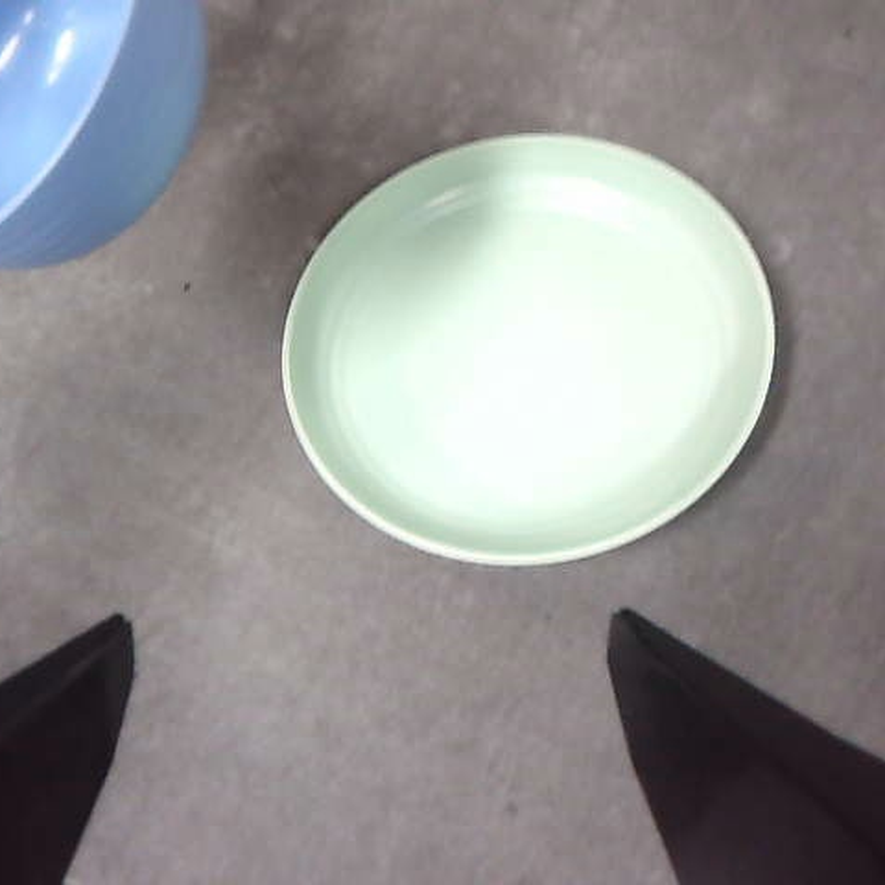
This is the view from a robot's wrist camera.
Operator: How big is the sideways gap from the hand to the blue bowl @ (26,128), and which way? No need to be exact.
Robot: 13cm left
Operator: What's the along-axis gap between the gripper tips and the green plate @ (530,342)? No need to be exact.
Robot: 25cm
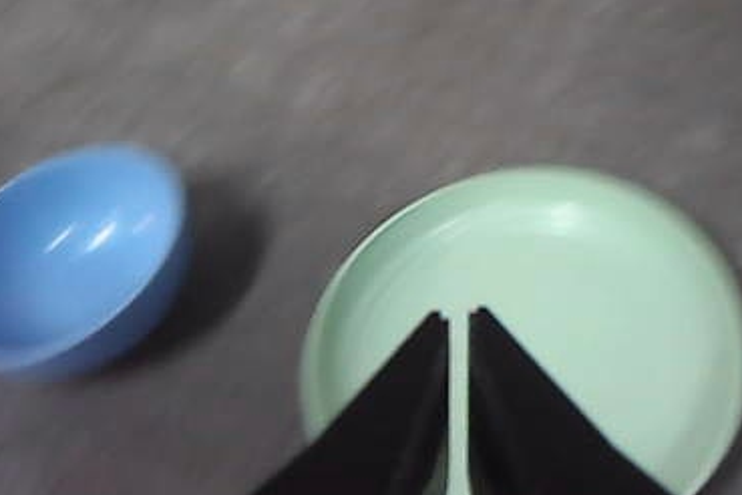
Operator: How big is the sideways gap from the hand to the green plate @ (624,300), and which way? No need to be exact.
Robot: 8cm right
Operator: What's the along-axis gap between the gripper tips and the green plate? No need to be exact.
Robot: 27cm
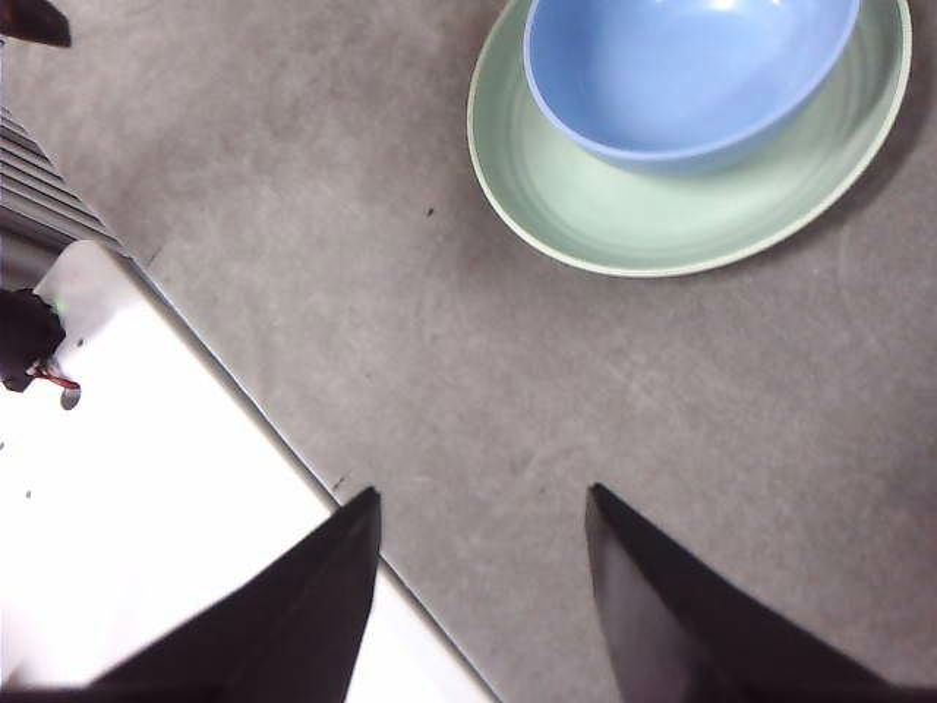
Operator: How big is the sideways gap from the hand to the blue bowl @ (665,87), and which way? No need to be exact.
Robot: 9cm right
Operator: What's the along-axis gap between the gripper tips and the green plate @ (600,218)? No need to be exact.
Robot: 22cm
